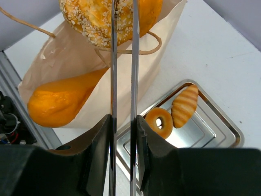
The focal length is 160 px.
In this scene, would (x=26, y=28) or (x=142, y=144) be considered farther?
(x=26, y=28)

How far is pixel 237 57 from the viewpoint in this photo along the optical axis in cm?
53.0

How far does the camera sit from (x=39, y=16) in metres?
0.599

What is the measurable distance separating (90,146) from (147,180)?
1.21 inches

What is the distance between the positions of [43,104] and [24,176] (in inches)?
7.35

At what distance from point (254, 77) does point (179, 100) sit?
0.270 meters

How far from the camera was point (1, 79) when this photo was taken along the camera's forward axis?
571 millimetres

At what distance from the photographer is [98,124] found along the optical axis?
0.117 metres

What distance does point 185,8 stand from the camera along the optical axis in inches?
22.84

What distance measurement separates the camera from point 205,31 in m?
0.556

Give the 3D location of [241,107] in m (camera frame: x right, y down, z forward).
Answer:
(0.346, 0.022, 0.495)

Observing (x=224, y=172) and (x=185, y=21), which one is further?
(x=185, y=21)

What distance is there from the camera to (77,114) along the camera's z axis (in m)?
0.220

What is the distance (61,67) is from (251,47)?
59.9cm

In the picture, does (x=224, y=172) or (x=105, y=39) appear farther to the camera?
(x=105, y=39)

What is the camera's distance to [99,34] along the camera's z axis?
0.185m

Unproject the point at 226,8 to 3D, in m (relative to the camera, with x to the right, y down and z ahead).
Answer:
(0.330, -0.317, 0.544)

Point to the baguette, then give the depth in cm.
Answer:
(61, 100), 20.9 cm
